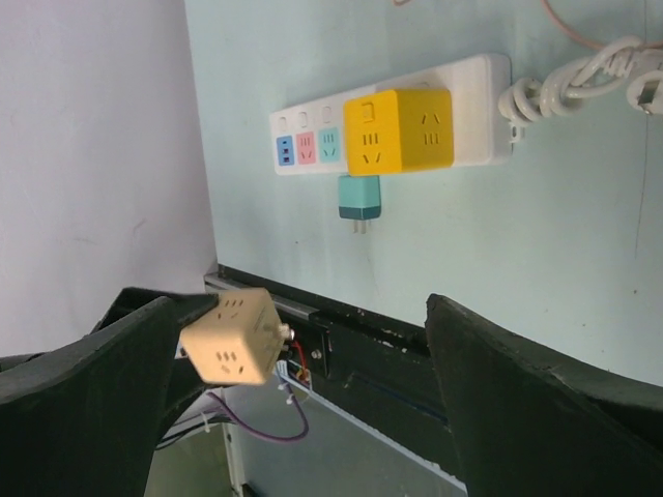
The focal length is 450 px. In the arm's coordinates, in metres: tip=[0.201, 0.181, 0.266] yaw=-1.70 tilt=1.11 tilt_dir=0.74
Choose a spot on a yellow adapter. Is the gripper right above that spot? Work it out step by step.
Yellow adapter: at (398, 119)
Spot straight below the gripper: (628, 220)
Offset right in the picture ≈ -0.116 m
Offset up in the picture ≈ 0.062 m
Picture right, in the arm's axes = (cos(yaw), sin(yaw)) = (cos(-1.70), sin(-1.70)) = (-0.129, -0.992)
Picture up, in the arm's axes = (-sin(yaw), cos(yaw)) = (0.992, -0.129)
Move = offset right × picture right + offset up × picture up = -0.116 × (-0.129, -0.992) + 0.062 × (0.992, -0.129) = (0.076, 0.107) m
New position = tip + move = (0.201, 0.181) + (0.076, 0.107) = (0.277, 0.288) m
Distance to move = √(0.076² + 0.107²) = 0.131 m
Lined up (within 0.02 m)? 0.131 ≥ 0.02, so no
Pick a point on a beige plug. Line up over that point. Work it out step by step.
Beige plug: at (233, 339)
Spot straight below the gripper: (628, 220)
Offset right in the picture ≈ -0.152 m
Offset up in the picture ≈ -0.089 m
Picture right, in the arm's axes = (cos(yaw), sin(yaw)) = (cos(-1.70), sin(-1.70)) = (-0.129, -0.992)
Picture up, in the arm's axes = (-sin(yaw), cos(yaw)) = (0.992, -0.129)
Move = offset right × picture right + offset up × picture up = -0.152 × (-0.129, -0.992) + (-0.089) × (0.992, -0.129) = (-0.069, 0.162) m
New position = tip + move = (0.201, 0.181) + (-0.069, 0.162) = (0.132, 0.343) m
Distance to move = √((-0.069)² + 0.162²) = 0.176 m
Lined up before moving (within 0.02 m)? 0.176 ≥ 0.02, so no
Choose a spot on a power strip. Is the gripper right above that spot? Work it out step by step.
Power strip: at (307, 126)
Spot straight below the gripper: (628, 220)
Offset right in the picture ≈ -0.306 m
Offset up in the picture ≈ 0.057 m
Picture right, in the arm's axes = (cos(yaw), sin(yaw)) = (cos(-1.70), sin(-1.70)) = (-0.129, -0.992)
Picture up, in the arm's axes = (-sin(yaw), cos(yaw)) = (0.992, -0.129)
Move = offset right × picture right + offset up × picture up = -0.306 × (-0.129, -0.992) + 0.057 × (0.992, -0.129) = (0.096, 0.296) m
New position = tip + move = (0.201, 0.181) + (0.096, 0.296) = (0.297, 0.477) m
Distance to move = √(0.096² + 0.296²) = 0.311 m
Lined up (within 0.02 m)? 0.311 ≥ 0.02, so no
